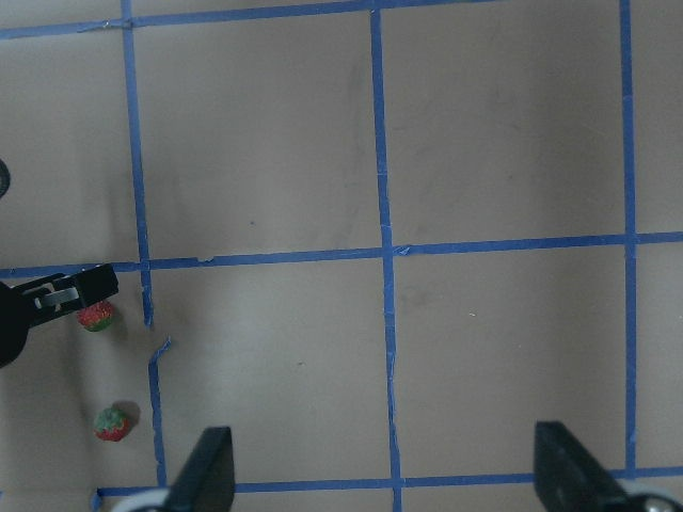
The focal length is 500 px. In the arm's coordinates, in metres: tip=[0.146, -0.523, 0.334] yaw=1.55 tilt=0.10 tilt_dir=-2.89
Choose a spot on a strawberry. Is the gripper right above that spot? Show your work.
Strawberry: at (96, 317)
Where the gripper would land: (368, 311)
Gap right in the picture ~ -0.267 m
Gap up in the picture ~ 0.001 m
Picture right, in the arm's axes = (cos(yaw), sin(yaw)) = (cos(1.55), sin(1.55)) = (0.021, 1.000)
Picture up, in the arm's axes = (-sin(yaw), cos(yaw)) = (-1.000, 0.021)
Move = gap right * picture right + gap up * picture up = -0.267 * (0.021, 1.000) + 0.001 * (-1.000, 0.021) = (-0.007, -0.267) m
New position = tip + move = (0.146, -0.523) + (-0.007, -0.267) = (0.139, -0.790) m
Length of the move = sqrt((-0.007)**2 + (-0.267)**2) = 0.267 m
Lined up (within 0.02 m)? 0.267 >= 0.02, so no
